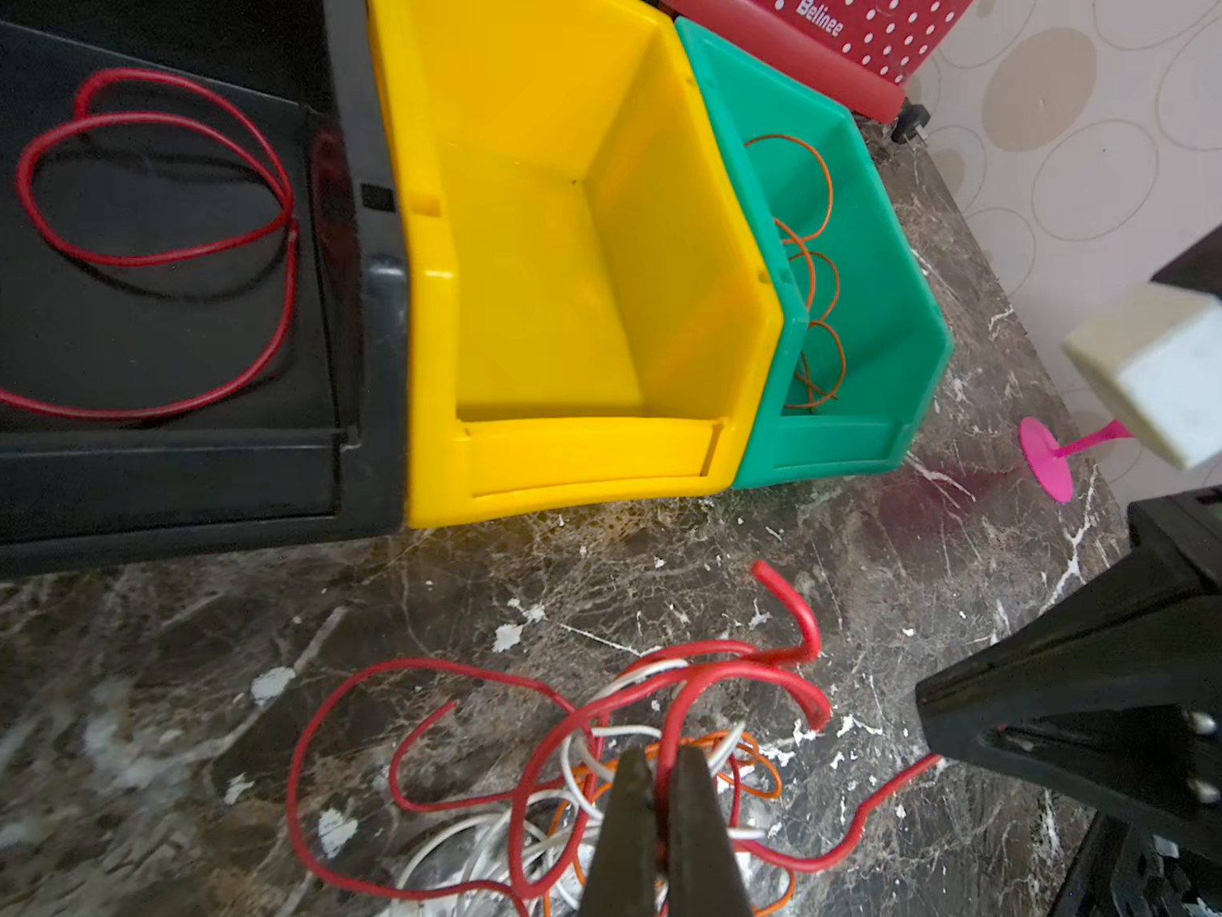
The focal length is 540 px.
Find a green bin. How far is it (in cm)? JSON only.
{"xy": [883, 273], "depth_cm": 27.0}
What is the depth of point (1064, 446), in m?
0.50
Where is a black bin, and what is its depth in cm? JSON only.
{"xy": [149, 487], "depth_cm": 11.1}
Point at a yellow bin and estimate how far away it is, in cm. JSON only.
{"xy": [645, 206], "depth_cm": 23.2}
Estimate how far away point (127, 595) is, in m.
0.13
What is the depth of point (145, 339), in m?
0.15
